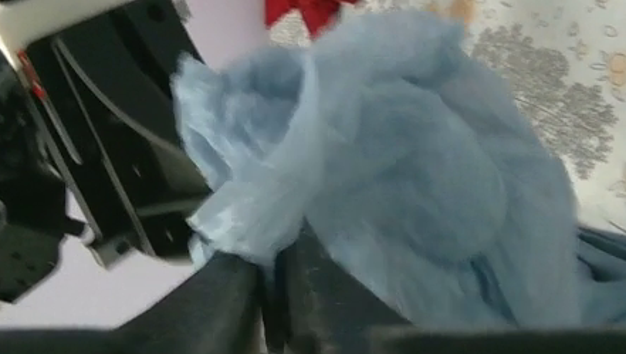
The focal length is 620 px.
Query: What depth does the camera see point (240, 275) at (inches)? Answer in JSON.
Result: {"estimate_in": 4.0}
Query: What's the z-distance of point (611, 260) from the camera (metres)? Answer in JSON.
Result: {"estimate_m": 0.293}
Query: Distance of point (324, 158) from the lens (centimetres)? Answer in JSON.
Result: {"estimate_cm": 12.5}
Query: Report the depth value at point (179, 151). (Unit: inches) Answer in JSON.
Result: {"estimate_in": 8.6}
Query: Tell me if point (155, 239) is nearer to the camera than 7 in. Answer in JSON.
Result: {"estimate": false}
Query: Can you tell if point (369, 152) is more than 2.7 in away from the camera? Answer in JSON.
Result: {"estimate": true}
